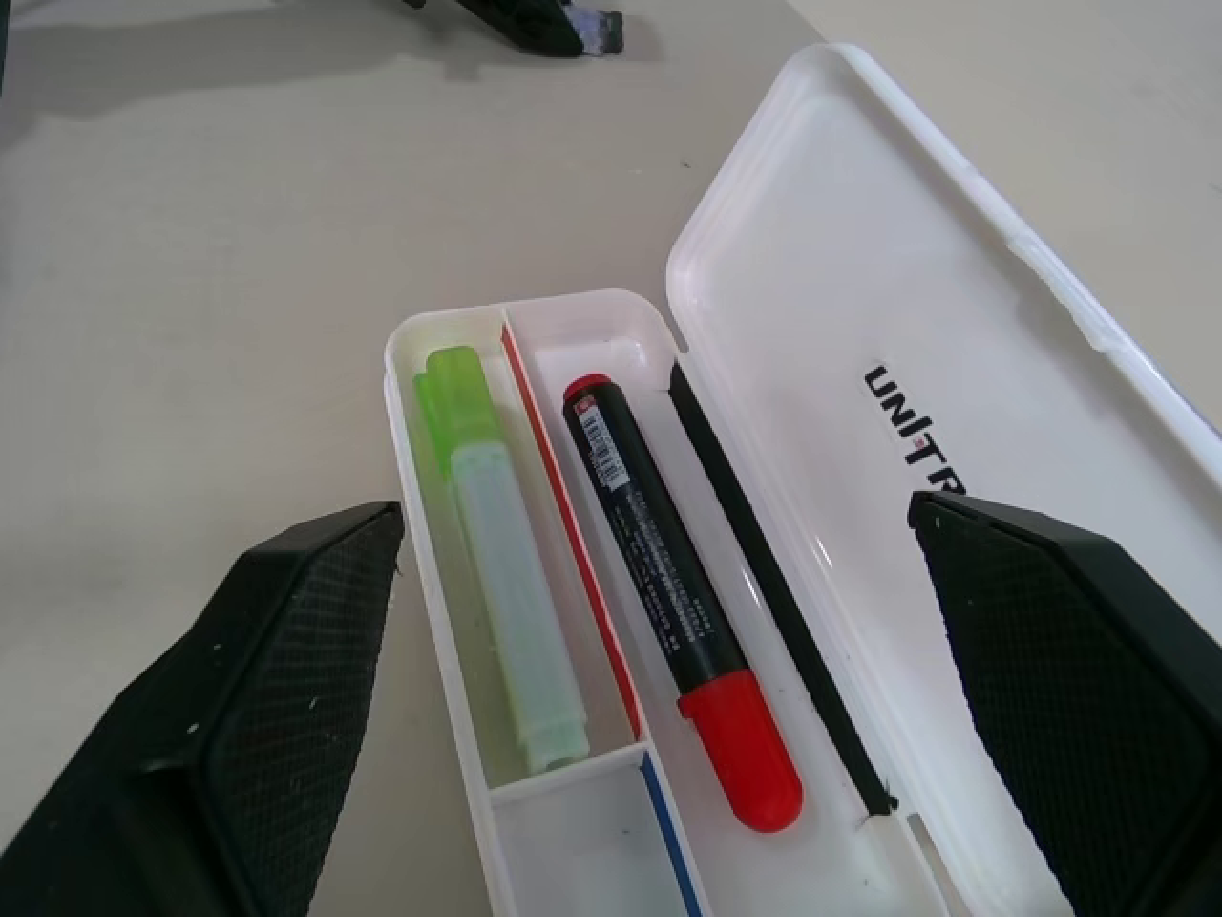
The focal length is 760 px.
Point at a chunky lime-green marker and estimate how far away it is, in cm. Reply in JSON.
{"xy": [451, 386], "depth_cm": 20.1}
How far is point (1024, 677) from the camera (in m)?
0.08
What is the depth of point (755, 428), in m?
0.21
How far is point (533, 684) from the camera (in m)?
0.16
